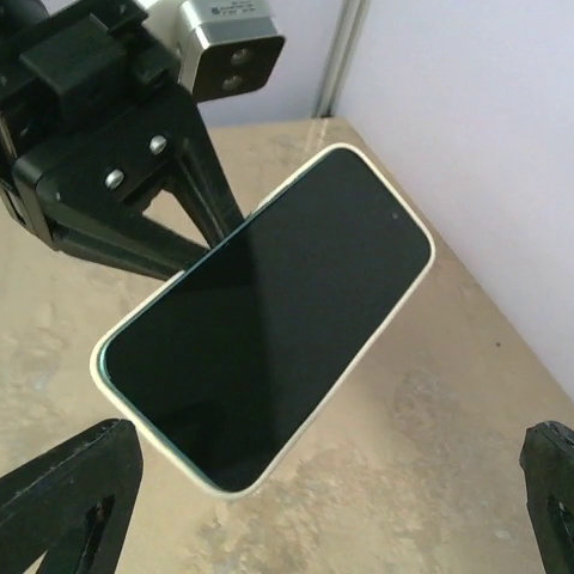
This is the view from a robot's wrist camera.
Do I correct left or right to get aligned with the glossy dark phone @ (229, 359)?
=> left
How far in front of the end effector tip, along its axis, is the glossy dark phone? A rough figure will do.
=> approx. 7 cm
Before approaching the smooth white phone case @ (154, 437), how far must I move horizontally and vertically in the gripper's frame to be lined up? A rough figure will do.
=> 6 cm to the left, 4 cm down
